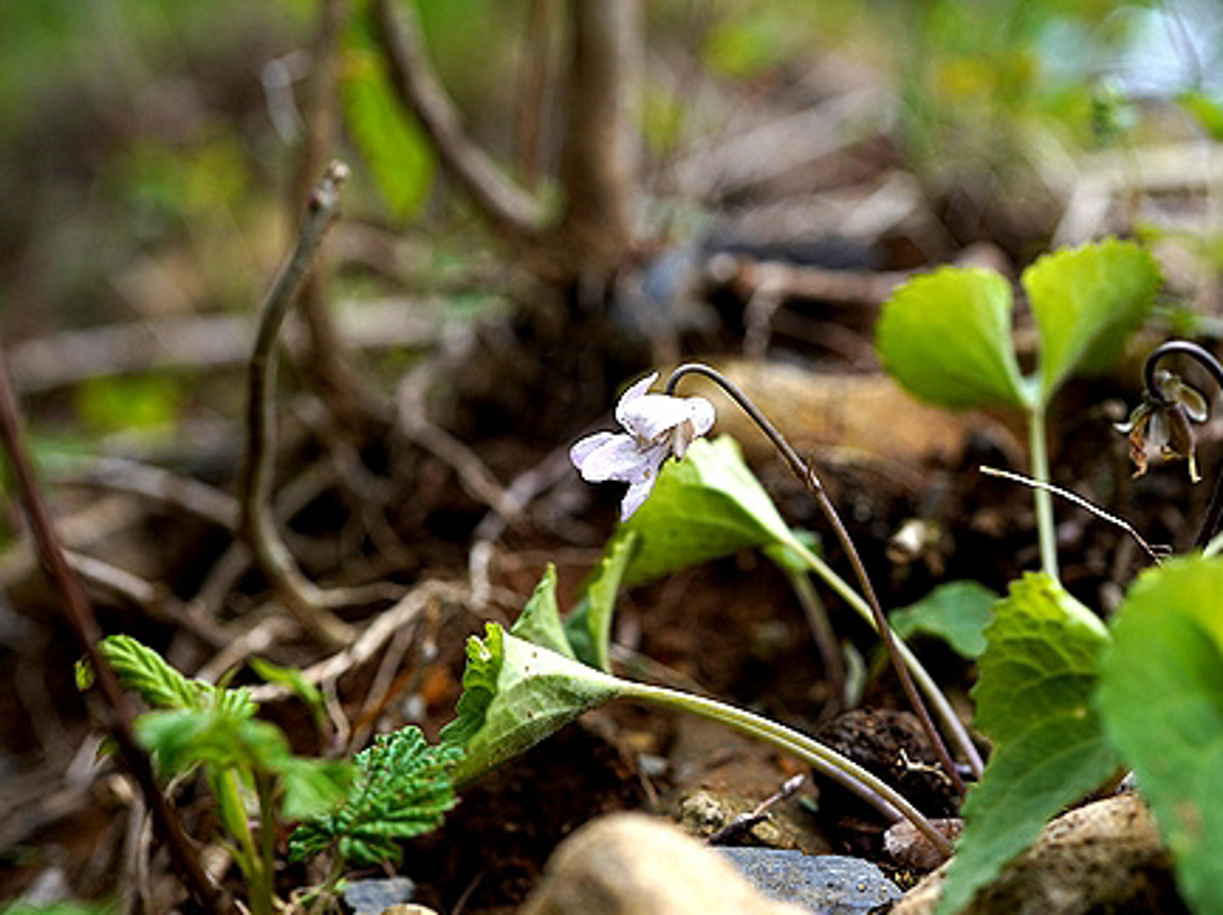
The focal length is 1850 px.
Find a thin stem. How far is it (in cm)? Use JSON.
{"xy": [264, 427], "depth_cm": 32.9}
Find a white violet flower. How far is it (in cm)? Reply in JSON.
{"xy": [642, 441], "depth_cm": 26.3}
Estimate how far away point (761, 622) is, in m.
0.357
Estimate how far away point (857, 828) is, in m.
0.284
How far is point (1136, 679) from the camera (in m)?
0.214
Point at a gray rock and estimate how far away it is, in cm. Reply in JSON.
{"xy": [1023, 902], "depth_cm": 23.0}
